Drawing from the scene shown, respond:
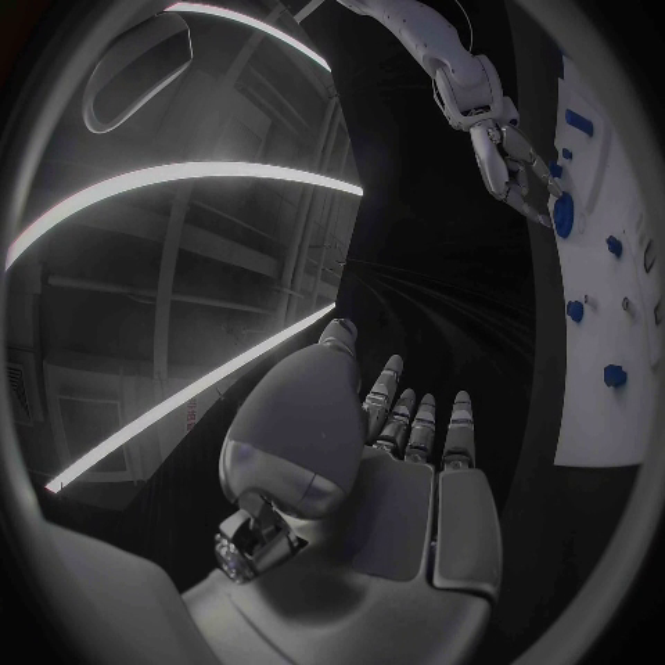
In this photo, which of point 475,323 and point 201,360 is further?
point 201,360

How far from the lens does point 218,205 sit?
1.586 meters

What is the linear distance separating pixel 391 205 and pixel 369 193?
0.669 feet

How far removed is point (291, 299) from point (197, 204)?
1.385 m

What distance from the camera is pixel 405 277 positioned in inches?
42.35

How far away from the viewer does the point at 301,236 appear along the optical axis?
2.212 metres

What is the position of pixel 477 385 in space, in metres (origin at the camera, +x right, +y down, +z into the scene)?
(0.608, 0.180, 0.674)

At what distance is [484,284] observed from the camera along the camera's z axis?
0.816 metres

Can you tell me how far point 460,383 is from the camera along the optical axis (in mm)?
719

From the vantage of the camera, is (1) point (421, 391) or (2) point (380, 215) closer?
(1) point (421, 391)

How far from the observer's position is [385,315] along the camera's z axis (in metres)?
1.056

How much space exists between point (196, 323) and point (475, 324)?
241.0 centimetres

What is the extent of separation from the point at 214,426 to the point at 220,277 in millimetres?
1599

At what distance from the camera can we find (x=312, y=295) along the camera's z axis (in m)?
2.672

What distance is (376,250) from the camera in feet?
4.139

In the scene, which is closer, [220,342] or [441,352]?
[441,352]

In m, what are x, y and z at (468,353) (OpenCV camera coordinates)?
(0.604, 0.074, 0.740)
